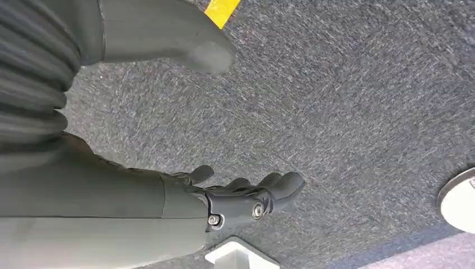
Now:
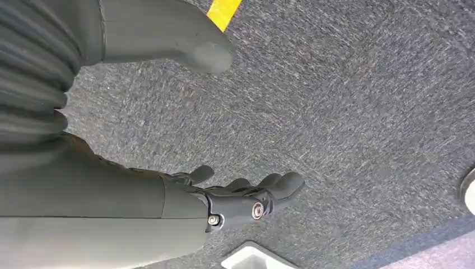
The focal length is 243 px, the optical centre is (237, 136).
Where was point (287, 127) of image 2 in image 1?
[278, 128]
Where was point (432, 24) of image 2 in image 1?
[423, 39]
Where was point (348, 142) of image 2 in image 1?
[335, 146]
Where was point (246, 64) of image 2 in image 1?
[241, 63]
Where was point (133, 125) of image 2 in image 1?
[124, 116]
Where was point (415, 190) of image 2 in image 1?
[396, 197]
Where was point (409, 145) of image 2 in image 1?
[393, 153]
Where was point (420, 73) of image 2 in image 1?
[409, 85]
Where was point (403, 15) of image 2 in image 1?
[396, 28]
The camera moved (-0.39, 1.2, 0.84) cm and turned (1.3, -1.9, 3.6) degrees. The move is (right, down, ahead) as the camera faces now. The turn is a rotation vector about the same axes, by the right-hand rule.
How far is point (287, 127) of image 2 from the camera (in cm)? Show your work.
Same point in image 1: (278, 128)
Lens distortion: small
Corrected for the turn = (278, 128) rotated by (-1.3, 1.9, -3.6) degrees = (286, 131)
Parallax in y = 131 - 127 = 4 px, too small to triangulate
Depth ≈ 73.1 cm
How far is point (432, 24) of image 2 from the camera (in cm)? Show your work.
Same point in image 1: (423, 39)
Lens distortion: small
Corrected for the turn = (423, 39) rotated by (-1.3, 1.9, -3.6) degrees = (428, 31)
Parallax in y = 31 - 24 = 7 px, too small to triangulate
Depth ≈ 52.7 cm
